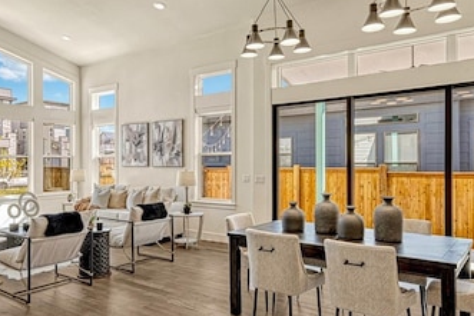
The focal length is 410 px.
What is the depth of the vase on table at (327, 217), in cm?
360.2
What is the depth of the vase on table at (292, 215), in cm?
373.6
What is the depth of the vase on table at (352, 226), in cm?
330.1
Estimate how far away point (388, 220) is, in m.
3.223
